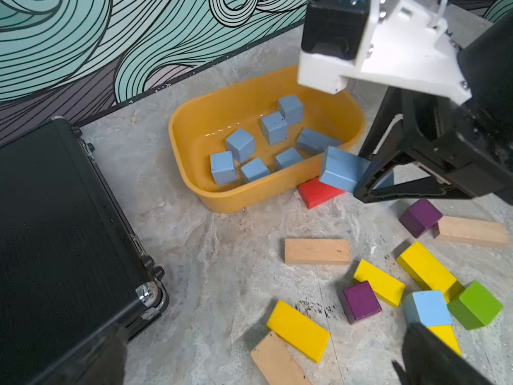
the green cube at pixel (475,303) width (real) - 41 millimeters
the purple cube at pixel (359,301) breadth - 35 millimeters
